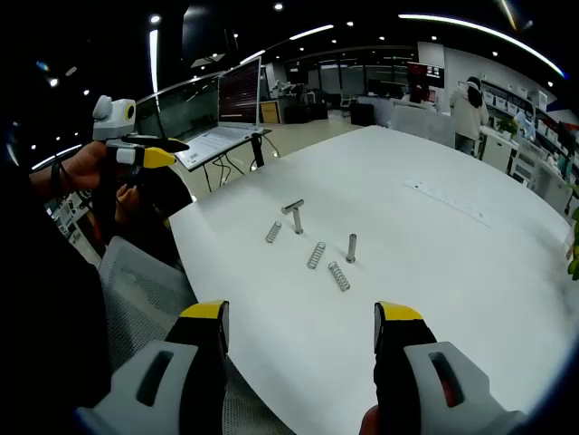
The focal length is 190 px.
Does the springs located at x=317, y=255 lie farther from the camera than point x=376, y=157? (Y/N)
N.
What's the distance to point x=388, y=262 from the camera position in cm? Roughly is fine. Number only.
30
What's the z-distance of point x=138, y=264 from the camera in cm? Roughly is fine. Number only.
23
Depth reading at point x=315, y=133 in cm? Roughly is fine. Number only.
364
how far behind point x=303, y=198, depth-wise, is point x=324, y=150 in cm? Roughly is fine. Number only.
25
